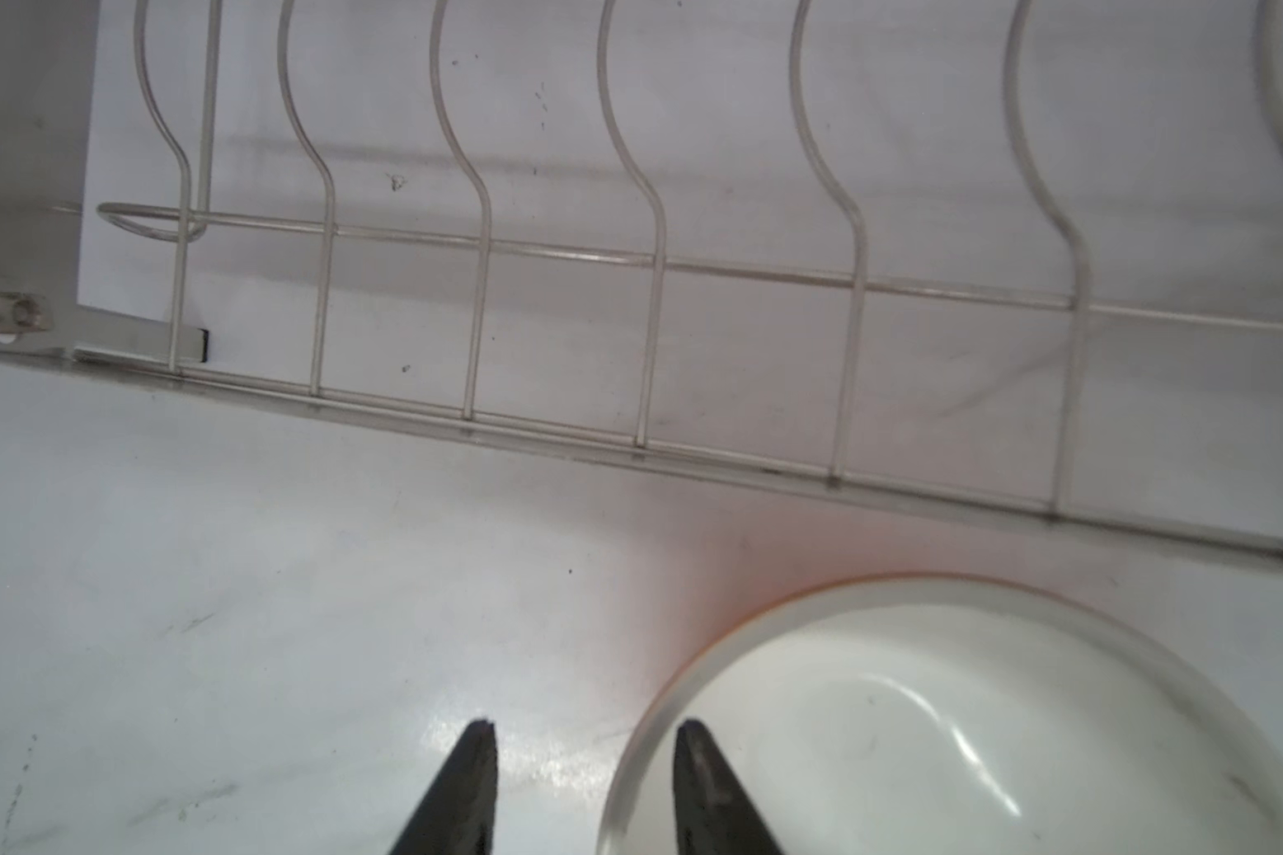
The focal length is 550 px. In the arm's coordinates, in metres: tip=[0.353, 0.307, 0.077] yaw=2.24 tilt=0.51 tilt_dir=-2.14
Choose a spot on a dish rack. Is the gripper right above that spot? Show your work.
Dish rack: at (15, 28)
Spot straight below the gripper: (624, 636)
Gap right in the image ≈ -0.130 m
Gap up in the image ≈ 0.135 m
Image right, in the arm's axes = (cos(yaw), sin(yaw)) = (cos(2.24), sin(2.24)) = (-0.620, 0.784)
Image up, in the arm's axes = (-sin(yaw), cos(yaw)) = (-0.784, -0.620)
Move = gap right × image right + gap up × image up = -0.130 × (-0.620, 0.784) + 0.135 × (-0.784, -0.620) = (-0.025, -0.186) m
Target = tip + move = (0.353, 0.307) + (-0.025, -0.186) = (0.328, 0.121) m
Distance to move = √((-0.025)² + (-0.186)²) = 0.188 m
Lined up (within 0.02 m)? 0.188 ≥ 0.02, so no
